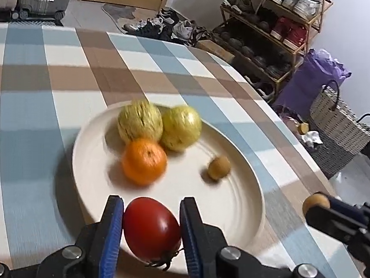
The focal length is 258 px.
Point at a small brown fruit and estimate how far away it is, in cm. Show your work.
Position in the image: (219, 167)
Edge pixels: (210, 177), (227, 159)
Size in the image = sqrt((227 - 210)^2 + (177 - 159)^2) = 25 px
True size ≈ 2.8 cm
Distance = focal length * true size / size in the image = 258 * 2.8 / 25 = 28.9 cm
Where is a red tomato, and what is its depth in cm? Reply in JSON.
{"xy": [152, 229], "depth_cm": 11.4}
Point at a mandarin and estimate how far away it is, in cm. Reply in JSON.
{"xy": [144, 162], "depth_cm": 22.1}
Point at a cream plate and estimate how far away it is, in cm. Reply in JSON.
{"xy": [91, 168], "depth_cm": 23.0}
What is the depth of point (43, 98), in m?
0.285
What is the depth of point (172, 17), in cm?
218.5
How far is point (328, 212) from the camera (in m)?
0.152
